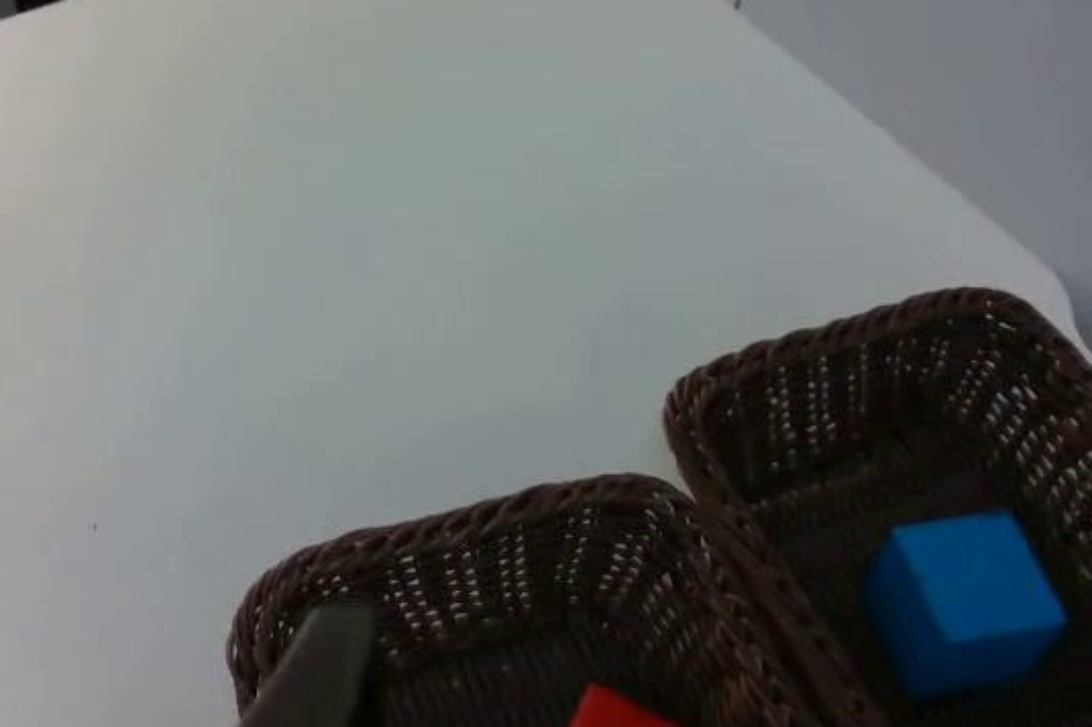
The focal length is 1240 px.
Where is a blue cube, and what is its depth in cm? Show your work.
Pixel: (962, 605)
Edges: (876, 630), (1042, 574)
Size in pixels = √((1042 − 876)² + (630 − 574)²) = 175 px
Physical size ≈ 6.6 cm
Depth = focal length × physical size / size in pixels = 1240 × 6.6 / 175 = 46.8 cm
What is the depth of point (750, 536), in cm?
48.2
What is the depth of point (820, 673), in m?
0.450
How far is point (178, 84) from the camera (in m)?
0.735
